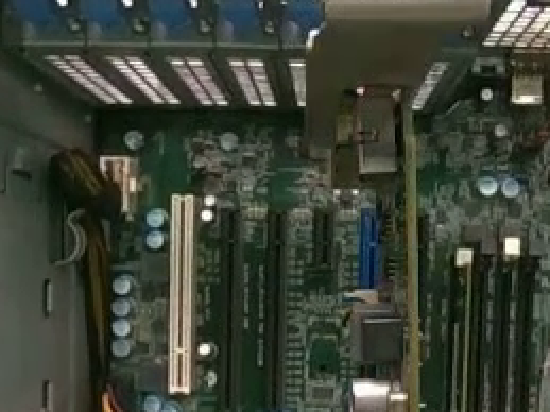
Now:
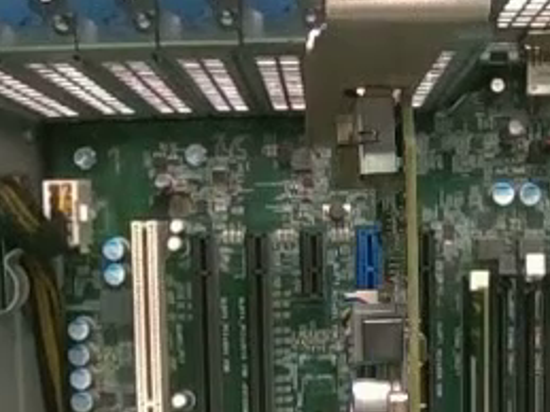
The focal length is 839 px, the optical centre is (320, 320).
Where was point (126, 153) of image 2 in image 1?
[169, 138]
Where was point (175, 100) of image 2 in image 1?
[216, 94]
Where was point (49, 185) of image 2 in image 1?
[105, 160]
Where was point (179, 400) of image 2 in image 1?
[204, 349]
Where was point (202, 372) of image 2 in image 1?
[225, 327]
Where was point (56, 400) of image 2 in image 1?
[99, 344]
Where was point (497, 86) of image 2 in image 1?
[487, 94]
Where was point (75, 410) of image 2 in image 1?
[114, 354]
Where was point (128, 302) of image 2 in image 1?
[165, 263]
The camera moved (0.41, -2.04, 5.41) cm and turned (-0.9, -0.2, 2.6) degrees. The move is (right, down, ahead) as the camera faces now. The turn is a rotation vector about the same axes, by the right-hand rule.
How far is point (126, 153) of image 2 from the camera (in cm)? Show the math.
In image 1: (169, 138)
Lens distortion: small
With the camera's turn undone = (169, 138) rotated by (0.9, 0.2, -2.6) degrees = (163, 131)
Parallax in x = 163 − 126 = 37 px
Pixels from centre = 163 − 320 = -157 px
Depth = (focal length × move right − pixels from centre × move ahead) / parallax = (839 × 0.41 − (-157) × 5.41) / 37 = (343.99 − (-849.37)) / 37 = 1193.36 / 37 = 32.3 cm
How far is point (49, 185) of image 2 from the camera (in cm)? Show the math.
In image 1: (105, 160)
Lens distortion: small
With the camera's turn undone = (105, 160) rotated by (0.9, 0.2, -2.6) degrees = (100, 156)
Parallax in x = 100 − 49 = 51 px
Pixels from centre = 100 − 320 = -220 px
Depth = (focal length × move right − pixels from centre × move ahead) / parallax = (839 × 0.41 − (-220) × 5.41) / 51 = (343.99 − (-1190.2)) / 51 = 1534.19 / 51 = 30.1 cm
